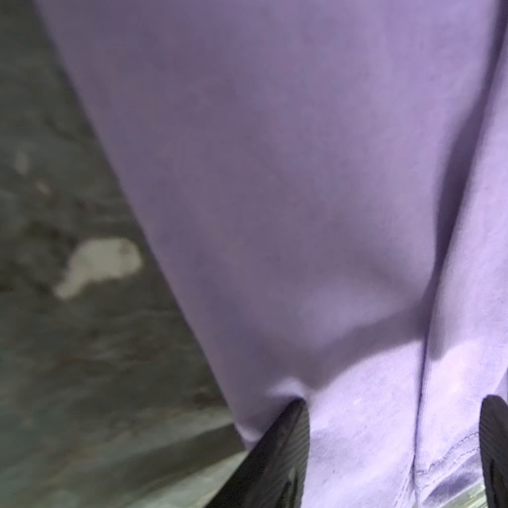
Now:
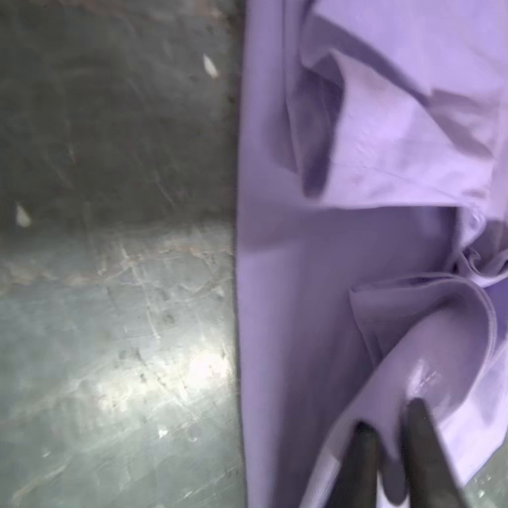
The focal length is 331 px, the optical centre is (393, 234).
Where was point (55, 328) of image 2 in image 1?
out of view
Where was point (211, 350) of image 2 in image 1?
out of view
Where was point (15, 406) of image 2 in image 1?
out of view
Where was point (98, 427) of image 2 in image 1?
out of view
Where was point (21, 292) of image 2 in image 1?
out of view
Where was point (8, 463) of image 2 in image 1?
out of view
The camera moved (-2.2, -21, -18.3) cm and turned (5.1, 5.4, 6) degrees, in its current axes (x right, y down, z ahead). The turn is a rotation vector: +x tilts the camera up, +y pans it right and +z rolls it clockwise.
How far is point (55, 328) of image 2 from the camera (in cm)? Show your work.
Match in image 1: out of view, so can't triangulate
Estimated depth ≈ 9.1 cm
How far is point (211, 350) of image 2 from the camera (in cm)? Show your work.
Match in image 1: out of view, so can't triangulate
Estimated depth ≈ 11.9 cm
